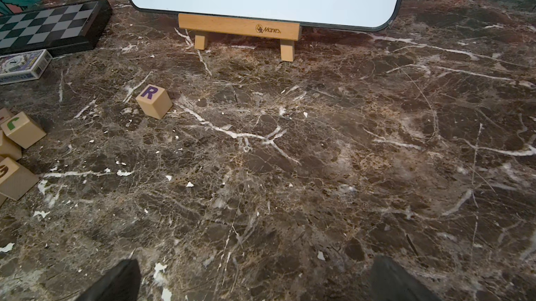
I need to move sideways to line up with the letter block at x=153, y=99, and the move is 131 mm to the left.
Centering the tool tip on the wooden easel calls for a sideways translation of 46 mm to the right.
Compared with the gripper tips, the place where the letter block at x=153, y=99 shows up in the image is higher.
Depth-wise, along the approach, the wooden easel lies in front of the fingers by 292 mm.
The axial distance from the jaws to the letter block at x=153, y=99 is 232 mm.
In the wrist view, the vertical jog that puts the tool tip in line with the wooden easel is 64 mm up.
